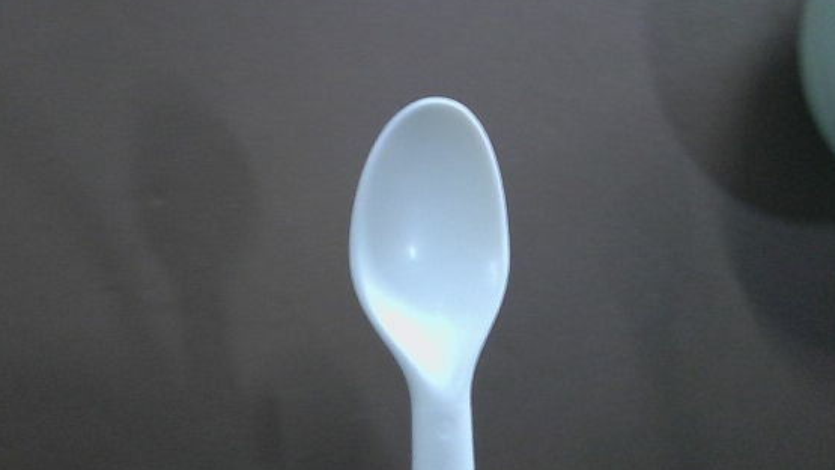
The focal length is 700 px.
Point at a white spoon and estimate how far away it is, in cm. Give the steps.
Pixel: (429, 219)
Endpoints: (367, 316), (495, 316)
Span in pixels = 495 - 367 = 128 px
Real span ≈ 2.7 cm
Distance = focal length · real span / span in pixels = 700 · 2.7 / 128 = 14.8 cm
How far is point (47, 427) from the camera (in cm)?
20.2
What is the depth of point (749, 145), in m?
0.247
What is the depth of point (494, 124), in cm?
23.1
